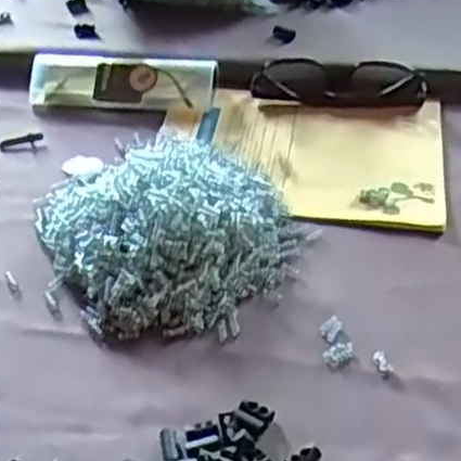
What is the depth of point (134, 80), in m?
0.632
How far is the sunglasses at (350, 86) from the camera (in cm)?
61.1
